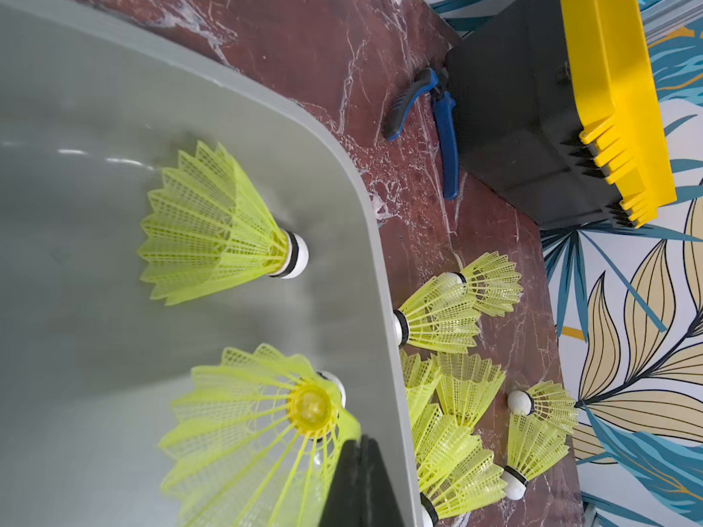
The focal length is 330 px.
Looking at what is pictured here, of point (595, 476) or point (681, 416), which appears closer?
point (681, 416)

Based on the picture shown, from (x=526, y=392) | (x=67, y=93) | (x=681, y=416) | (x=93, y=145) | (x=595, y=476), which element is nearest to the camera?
(x=67, y=93)

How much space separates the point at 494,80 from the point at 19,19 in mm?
367

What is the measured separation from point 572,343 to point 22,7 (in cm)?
73.9

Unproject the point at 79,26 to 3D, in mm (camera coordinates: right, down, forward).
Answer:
(-82, -67, 102)

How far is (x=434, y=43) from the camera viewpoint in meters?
0.403

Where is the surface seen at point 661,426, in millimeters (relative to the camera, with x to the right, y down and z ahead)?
(493, 243, 513)

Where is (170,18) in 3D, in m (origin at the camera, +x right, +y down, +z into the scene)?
(-0.100, -0.126, 0.185)

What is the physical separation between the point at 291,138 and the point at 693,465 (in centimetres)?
72.3

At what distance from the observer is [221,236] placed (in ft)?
0.445

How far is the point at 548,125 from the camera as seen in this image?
294 mm

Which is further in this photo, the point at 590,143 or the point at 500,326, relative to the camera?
the point at 500,326

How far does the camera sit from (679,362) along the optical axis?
1.631 feet

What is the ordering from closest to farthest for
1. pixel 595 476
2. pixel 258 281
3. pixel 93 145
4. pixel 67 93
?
pixel 67 93
pixel 93 145
pixel 258 281
pixel 595 476

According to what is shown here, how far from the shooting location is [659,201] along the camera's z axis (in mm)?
451

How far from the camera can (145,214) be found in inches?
6.21

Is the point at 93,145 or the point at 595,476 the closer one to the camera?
the point at 93,145

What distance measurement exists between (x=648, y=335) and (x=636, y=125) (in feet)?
1.282

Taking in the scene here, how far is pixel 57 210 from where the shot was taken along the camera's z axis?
137 mm

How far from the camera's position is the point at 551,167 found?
375mm

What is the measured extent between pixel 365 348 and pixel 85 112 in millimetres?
157

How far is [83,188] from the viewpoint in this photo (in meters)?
0.143

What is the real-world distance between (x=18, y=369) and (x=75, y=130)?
87 mm
